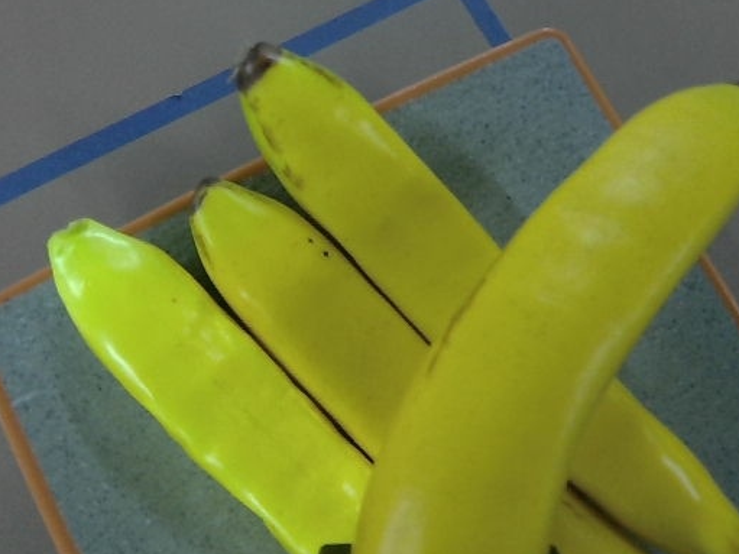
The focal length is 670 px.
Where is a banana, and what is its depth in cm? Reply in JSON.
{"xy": [469, 475], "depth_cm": 11.1}
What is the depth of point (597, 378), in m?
0.12
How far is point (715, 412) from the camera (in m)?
0.22
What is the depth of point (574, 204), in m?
0.13
